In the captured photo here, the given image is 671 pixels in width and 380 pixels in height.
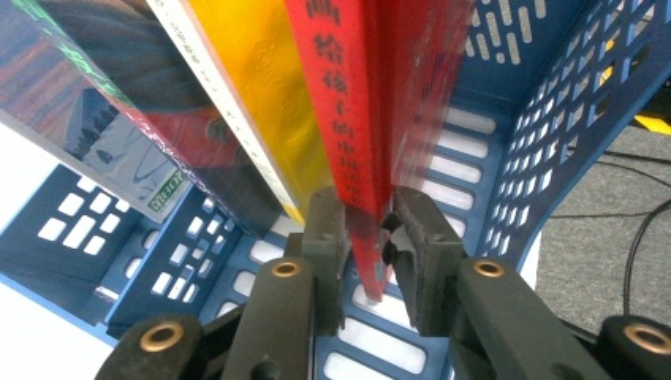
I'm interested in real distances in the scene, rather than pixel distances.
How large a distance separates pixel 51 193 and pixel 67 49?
0.461 feet

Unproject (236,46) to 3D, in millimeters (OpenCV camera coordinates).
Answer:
(-33, -48, 115)

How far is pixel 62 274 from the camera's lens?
0.220 meters

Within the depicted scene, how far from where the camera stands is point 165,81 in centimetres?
12.0

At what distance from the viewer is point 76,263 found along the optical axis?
0.746ft

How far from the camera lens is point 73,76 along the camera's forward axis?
6.52 inches

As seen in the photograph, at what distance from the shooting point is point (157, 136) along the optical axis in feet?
0.435

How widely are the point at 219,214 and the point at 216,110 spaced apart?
0.294ft

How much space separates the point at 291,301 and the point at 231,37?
9.0 centimetres

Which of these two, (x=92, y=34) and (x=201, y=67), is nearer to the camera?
(x=92, y=34)

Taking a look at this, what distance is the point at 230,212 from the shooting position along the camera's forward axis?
20.4cm

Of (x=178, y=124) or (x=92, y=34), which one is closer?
(x=92, y=34)

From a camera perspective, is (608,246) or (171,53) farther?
(608,246)

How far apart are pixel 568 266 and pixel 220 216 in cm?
93.9

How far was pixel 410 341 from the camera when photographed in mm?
223

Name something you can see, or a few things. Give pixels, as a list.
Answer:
- red book [348, 119]

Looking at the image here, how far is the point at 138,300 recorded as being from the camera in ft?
0.565

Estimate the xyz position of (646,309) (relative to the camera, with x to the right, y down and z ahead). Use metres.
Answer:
(0.740, 0.283, 0.813)
